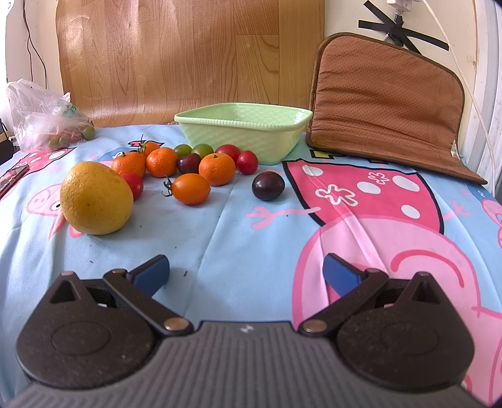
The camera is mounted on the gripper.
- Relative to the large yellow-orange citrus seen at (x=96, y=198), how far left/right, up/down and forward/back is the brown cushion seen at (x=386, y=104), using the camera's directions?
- Right 0.411 meters, up 0.203 meters, forward 0.245 meters.
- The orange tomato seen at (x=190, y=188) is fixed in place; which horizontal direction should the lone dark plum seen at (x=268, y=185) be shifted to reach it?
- Left.
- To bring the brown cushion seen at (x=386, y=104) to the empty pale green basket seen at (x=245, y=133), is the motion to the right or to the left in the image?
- Left.
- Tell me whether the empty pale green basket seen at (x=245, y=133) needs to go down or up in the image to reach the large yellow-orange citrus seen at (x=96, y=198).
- Down.
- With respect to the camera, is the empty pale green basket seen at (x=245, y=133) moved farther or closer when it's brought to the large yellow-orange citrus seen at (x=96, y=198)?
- Closer.
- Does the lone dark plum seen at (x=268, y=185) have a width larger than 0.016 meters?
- Yes.
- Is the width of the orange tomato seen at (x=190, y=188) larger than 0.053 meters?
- No.
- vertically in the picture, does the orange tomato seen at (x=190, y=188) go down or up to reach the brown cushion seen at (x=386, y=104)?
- Up.
